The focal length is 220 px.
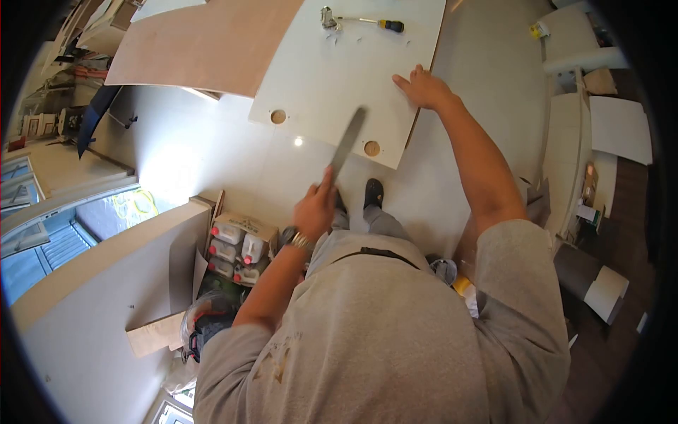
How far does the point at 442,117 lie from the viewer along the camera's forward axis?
1.006 ft

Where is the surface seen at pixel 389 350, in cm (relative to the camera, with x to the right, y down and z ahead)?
(6.2, 14.4, 19.0)

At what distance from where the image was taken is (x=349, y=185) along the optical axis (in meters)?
1.270

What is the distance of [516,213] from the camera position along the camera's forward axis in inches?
7.93

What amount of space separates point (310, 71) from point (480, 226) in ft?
1.478

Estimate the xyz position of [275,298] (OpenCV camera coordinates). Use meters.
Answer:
(-0.106, 0.158, 0.379)

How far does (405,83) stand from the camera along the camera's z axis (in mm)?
368

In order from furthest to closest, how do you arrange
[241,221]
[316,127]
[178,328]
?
[241,221]
[178,328]
[316,127]

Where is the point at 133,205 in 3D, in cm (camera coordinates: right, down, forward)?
(-179.8, -7.3, 135.6)

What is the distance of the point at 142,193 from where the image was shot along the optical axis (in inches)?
51.22

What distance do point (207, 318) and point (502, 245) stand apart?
1.249m

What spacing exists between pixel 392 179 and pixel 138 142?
78.56 inches

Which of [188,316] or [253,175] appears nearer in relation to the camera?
[188,316]

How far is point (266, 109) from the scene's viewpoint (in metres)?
0.429

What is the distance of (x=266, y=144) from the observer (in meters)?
1.160

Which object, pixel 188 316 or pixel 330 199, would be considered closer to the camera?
pixel 330 199

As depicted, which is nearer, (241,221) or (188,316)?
(188,316)

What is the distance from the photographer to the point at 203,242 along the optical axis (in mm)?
1210

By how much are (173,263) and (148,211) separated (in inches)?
32.77

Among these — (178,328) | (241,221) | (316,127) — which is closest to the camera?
(316,127)

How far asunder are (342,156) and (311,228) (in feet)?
0.549

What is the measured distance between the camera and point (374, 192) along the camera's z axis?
1216 mm

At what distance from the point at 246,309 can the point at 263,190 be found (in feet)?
3.165
